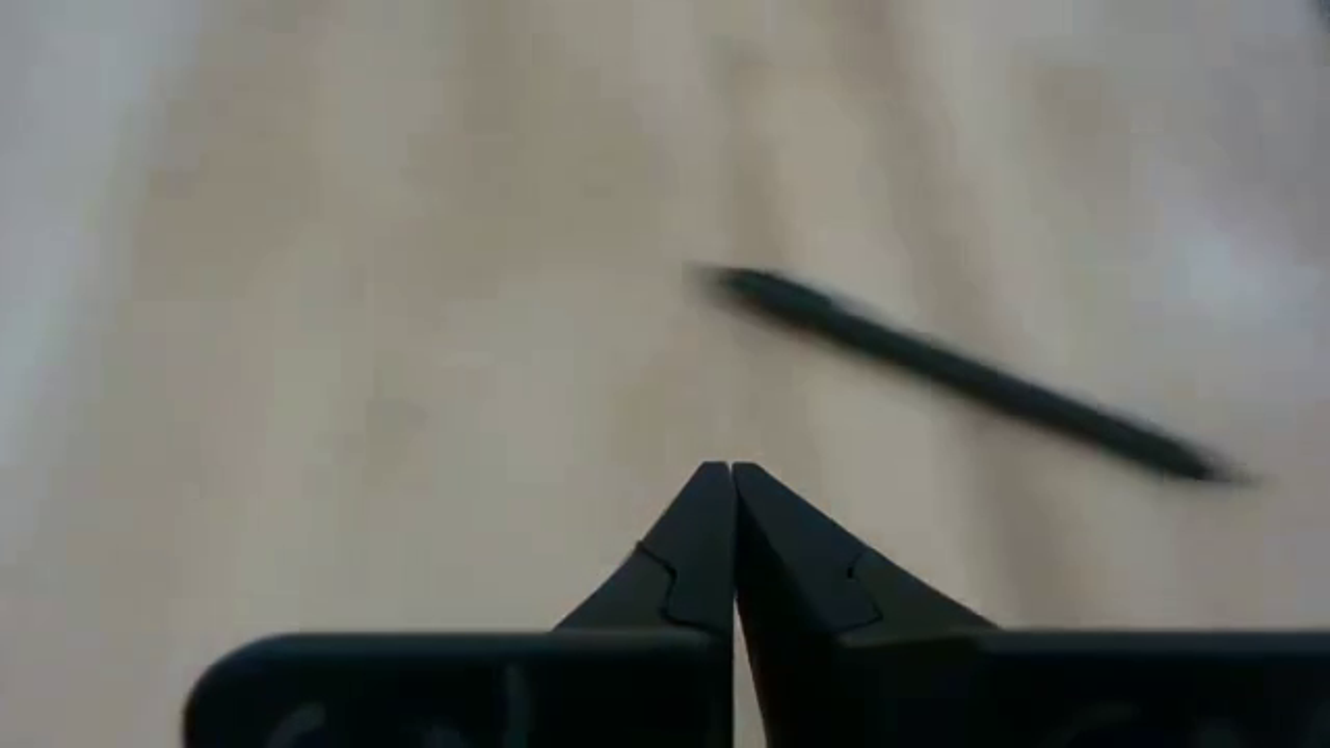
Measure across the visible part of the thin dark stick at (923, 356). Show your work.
Physical size: about 14.3 cm
Endpoints: (716, 272), (1230, 481)
Apparent size = sqrt((1230 - 716)^2 + (481 - 272)^2) = 555 px
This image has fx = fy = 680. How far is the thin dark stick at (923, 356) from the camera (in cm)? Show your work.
Distance from the camera = focal length * physical size / apparent size = 680 * 14.3 / 555 = 17.5 cm
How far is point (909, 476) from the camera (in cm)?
16.8
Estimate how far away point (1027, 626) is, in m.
0.154
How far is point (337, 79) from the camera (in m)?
0.221
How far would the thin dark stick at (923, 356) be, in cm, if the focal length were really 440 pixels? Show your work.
Distance from the camera = focal length * physical size / apparent size = 440 * 14.3 / 555 = 11.3 cm
